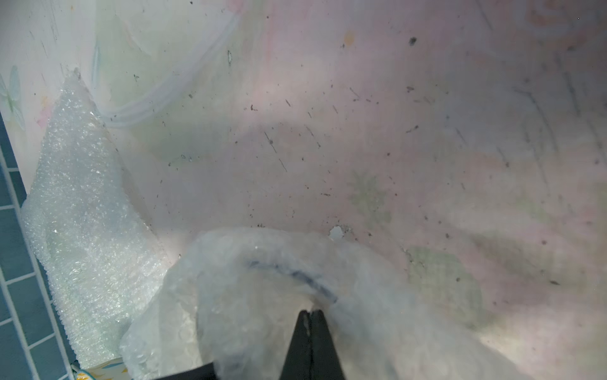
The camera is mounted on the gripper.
Prompt: depth from camera for pixel 138,76
Give it in centimeters.
Response: ~19.2 cm

Prompt: What's the camera's distance to pixel 334,47? Give it in centimeters.
Response: ~12.0 cm

Prompt: What is the depth value of pixel 554,216? Give it in centimeters.
Response: ~9.5 cm

